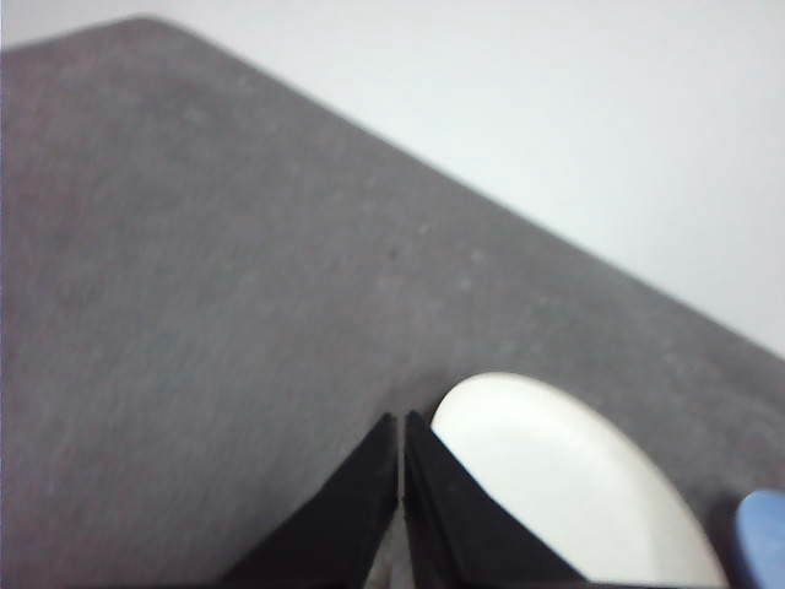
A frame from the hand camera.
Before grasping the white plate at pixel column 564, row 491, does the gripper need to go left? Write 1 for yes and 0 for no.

0

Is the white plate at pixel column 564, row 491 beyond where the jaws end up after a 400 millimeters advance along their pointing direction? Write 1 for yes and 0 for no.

0

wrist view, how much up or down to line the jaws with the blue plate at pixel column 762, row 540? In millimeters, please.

down by 248

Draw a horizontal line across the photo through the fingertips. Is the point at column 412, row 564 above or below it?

below

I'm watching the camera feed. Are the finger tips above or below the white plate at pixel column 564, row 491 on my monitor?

above

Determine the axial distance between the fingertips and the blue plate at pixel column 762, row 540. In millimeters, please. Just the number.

222

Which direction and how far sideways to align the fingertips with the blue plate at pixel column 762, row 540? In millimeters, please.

right by 269

